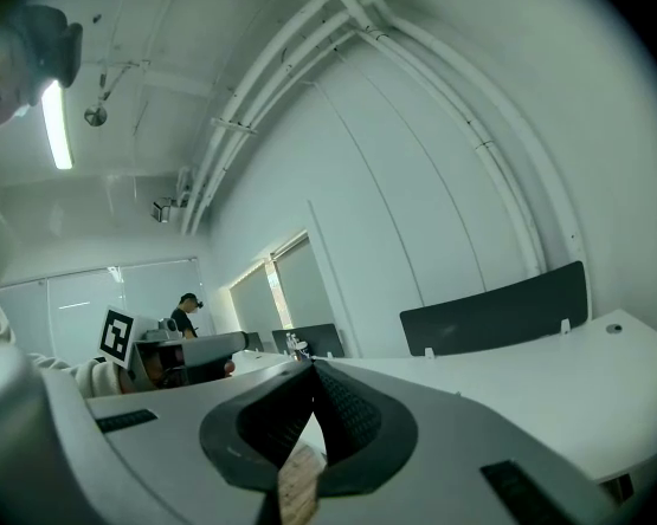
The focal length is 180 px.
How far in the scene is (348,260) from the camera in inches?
44.07

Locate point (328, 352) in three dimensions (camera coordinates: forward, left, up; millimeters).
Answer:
(1144, -7, -621)

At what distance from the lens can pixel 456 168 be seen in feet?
2.33

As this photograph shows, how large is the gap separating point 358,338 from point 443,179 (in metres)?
1.03

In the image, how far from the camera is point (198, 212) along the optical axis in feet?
7.08

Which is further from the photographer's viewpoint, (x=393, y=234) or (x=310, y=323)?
(x=310, y=323)

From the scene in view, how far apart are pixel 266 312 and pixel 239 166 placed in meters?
1.83

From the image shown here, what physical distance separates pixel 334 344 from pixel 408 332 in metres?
0.51

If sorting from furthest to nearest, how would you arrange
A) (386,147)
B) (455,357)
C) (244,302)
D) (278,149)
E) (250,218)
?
1. (244,302)
2. (250,218)
3. (278,149)
4. (386,147)
5. (455,357)

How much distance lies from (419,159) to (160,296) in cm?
337.0

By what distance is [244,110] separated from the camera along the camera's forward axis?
126.2 cm

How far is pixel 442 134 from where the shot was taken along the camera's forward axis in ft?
2.36

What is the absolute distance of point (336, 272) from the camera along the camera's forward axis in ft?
3.87

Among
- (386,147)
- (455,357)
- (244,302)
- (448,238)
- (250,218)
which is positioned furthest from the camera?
(244,302)

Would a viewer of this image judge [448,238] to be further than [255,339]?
No

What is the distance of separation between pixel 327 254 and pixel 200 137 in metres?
2.30

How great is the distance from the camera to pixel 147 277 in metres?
1.94

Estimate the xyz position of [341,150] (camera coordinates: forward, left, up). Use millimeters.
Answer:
(1078, -94, 733)

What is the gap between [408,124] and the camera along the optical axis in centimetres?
80.8

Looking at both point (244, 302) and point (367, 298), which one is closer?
point (367, 298)

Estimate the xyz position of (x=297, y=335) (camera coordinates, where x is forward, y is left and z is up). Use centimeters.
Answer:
(131.1, 23.5, -56.8)

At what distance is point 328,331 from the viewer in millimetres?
1127

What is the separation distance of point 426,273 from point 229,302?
2835mm
